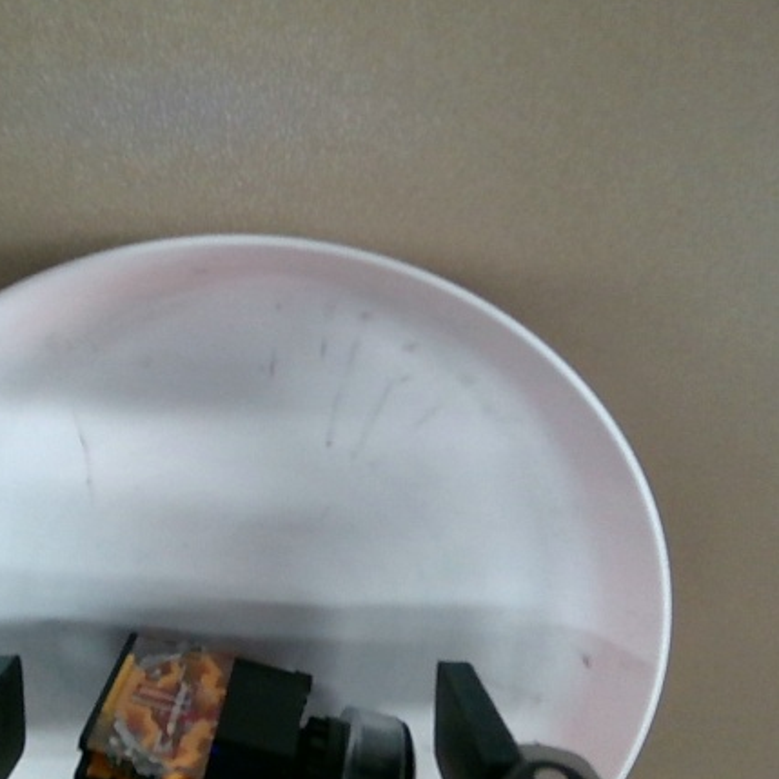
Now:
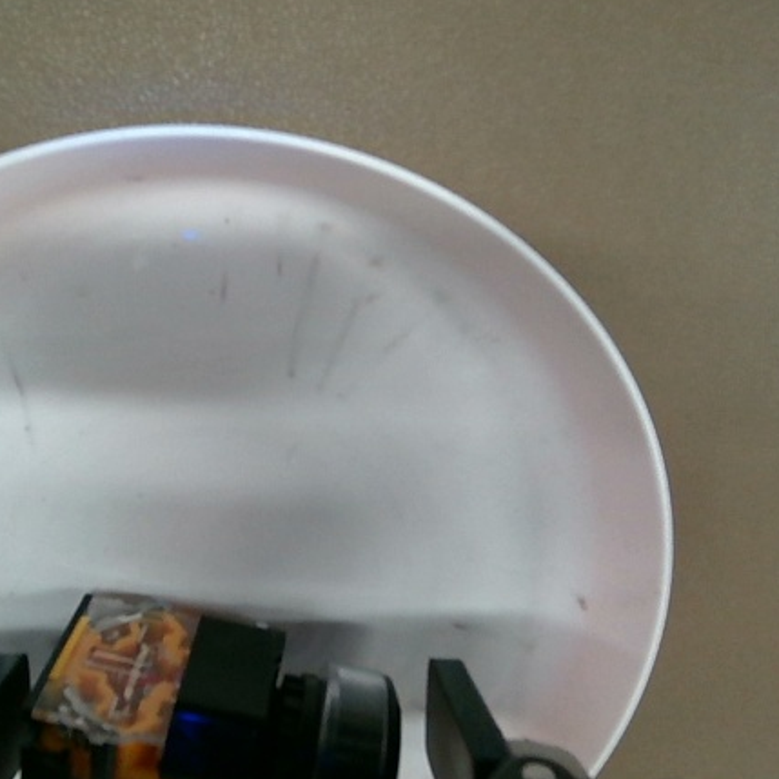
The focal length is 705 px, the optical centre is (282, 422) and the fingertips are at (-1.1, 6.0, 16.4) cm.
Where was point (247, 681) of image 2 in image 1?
[277, 722]
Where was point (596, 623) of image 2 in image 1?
[605, 633]
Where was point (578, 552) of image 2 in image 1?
[583, 575]
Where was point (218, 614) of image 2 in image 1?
[250, 653]
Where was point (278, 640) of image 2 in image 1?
[305, 682]
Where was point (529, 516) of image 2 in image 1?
[538, 548]
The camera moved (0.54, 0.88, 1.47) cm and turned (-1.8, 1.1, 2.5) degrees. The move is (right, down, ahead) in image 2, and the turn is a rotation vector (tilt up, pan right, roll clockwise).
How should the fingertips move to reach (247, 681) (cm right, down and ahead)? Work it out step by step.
Same point in image 1: (277, 722)
Lens distortion: small
With the camera's turn undone = (277, 722) rotated by (1.8, -1.1, -2.5) degrees = (276, 696)
Disparity in x = 276 − 247 = 29 px
Pixels from centre = 276 − 282 = -6 px
Depth = (focal length × move right − pixels from centre × move ahead) ÷ disparity = (705 × 0.54 − (-6) × 1.47) ÷ 29 = (380.7 − (-8.82)) ÷ 29 = 389.52 ÷ 29 = 13.4 cm
Right of the camera = (x − centre x) × depth ÷ focal length = (247 − 282) × 13.4 ÷ 705 = -0.7 cm
Down from the camera = (y − centre y) × depth ÷ focal length = (681 − 422) × 13.4 ÷ 705 = 4.9 cm
From the fingertips = (right, down, depth) − fingertips = (-0.7, 4.9, 13.4) − (-1.1, 6.0, 16.4) = (0.4, -1.1, -3.0) cm
Is that point where the fingertips would close? maybe
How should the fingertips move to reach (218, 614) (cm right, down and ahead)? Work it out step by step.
Same point in image 1: (250, 653)
Lens distortion: small
With the camera's turn undone = (250, 653) rotated by (1.8, -1.1, -2.5) degrees = (246, 630)
Disparity in x = 246 − 218 = 28 px
Pixels from centre = 246 − 282 = -36 px
Depth = (focal length × move right − pixels from centre × move ahead) ÷ disparity = (705 × 0.54 − (-36) × 1.47) ÷ 28 = (380.7 − (-52.92)) ÷ 28 = 433.62 ÷ 28 = 15.5 cm
Right of the camera = (x − centre x) × depth ÷ focal length = (218 − 282) × 15.5 ÷ 705 = -1.4 cm
Down from the camera = (y − centre y) × depth ÷ focal length = (614 − 422) × 15.5 ÷ 705 = 4.2 cm
From the fingertips = (right, down, depth) − fingertips = (-1.4, 4.2, 15.5) − (-1.1, 6.0, 16.4) = (-0.3, -1.8, -0.9) cm
Is that point where the fingertips would close? no
